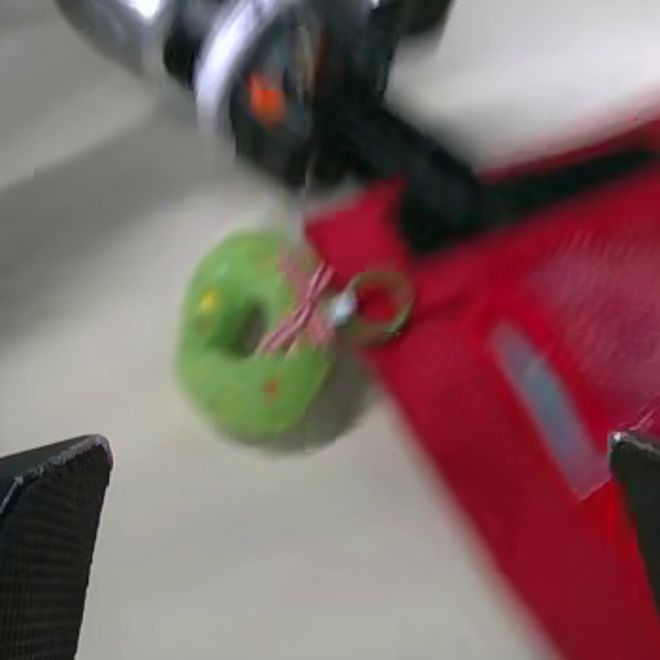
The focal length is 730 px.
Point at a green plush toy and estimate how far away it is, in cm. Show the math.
Position in the image: (251, 383)
Edge pixels: (254, 232), (254, 438)
Span in pixels = 438 - 232 = 206 px
Real span ~ 7.5 cm
Distance = focal length * real span / span in pixels = 730 * 7.5 / 206 = 26.6 cm
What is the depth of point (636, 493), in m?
0.096
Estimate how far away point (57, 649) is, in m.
0.079
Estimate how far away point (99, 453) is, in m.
0.099
